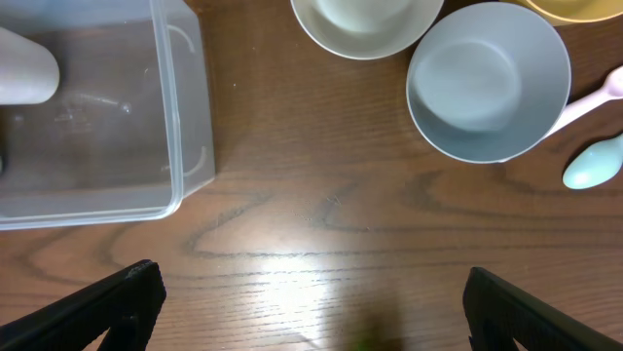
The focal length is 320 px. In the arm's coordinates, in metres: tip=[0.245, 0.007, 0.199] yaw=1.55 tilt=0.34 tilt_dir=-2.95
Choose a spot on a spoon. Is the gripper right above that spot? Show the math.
Spoon: at (594, 167)
Going straight down, the gripper lands at: (326, 189)
Gap right in the image: about 0.234 m
Gap up in the image: about 0.025 m
Image right, in the arm's axes = (cos(yaw), sin(yaw)) = (cos(1.55), sin(1.55)) = (0.021, 1.000)
Image up, in the arm's axes = (-sin(yaw), cos(yaw)) = (-1.000, 0.021)
Move = gap right * image right + gap up * image up = 0.234 * (0.021, 1.000) + 0.025 * (-1.000, 0.021) = (-0.020, 0.235) m
New position = tip + move = (0.245, 0.007) + (-0.020, 0.235) = (0.225, 0.242) m
Distance to move = sqrt((-0.020)^2 + 0.235^2) = 0.236 m
Lined up (within 0.02 m)? 0.236 >= 0.02, so no
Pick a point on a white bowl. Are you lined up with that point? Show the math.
White bowl: at (364, 29)
Going straight down, the gripper lands at: (326, 189)
Gap right in the image: about 0.033 m
Gap up in the image: about 0.147 m
Image right, in the arm's axes = (cos(yaw), sin(yaw)) = (cos(1.55), sin(1.55)) = (0.021, 1.000)
Image up, in the arm's axes = (-sin(yaw), cos(yaw)) = (-1.000, 0.021)
Move = gap right * image right + gap up * image up = 0.033 * (0.021, 1.000) + 0.147 * (-1.000, 0.021) = (-0.146, 0.036) m
New position = tip + move = (0.245, 0.007) + (-0.146, 0.036) = (0.099, 0.043) m
Distance to move = sqrt((-0.146)^2 + 0.036^2) = 0.150 m
Lined up (within 0.02 m)? 0.150 >= 0.02, so no
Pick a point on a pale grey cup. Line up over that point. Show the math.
Pale grey cup: at (490, 76)
Going straight down, the gripper lands at: (326, 189)
Gap right in the image: about 0.145 m
Gap up in the image: about 0.105 m
Image right, in the arm's axes = (cos(yaw), sin(yaw)) = (cos(1.55), sin(1.55)) = (0.021, 1.000)
Image up, in the arm's axes = (-sin(yaw), cos(yaw)) = (-1.000, 0.021)
Move = gap right * image right + gap up * image up = 0.145 * (0.021, 1.000) + 0.105 * (-1.000, 0.021) = (-0.102, 0.147) m
New position = tip + move = (0.245, 0.007) + (-0.102, 0.147) = (0.143, 0.154) m
Distance to move = sqrt((-0.102)^2 + 0.147^2) = 0.179 m
Lined up already (within 0.02 m)? 0.179 >= 0.02, so no
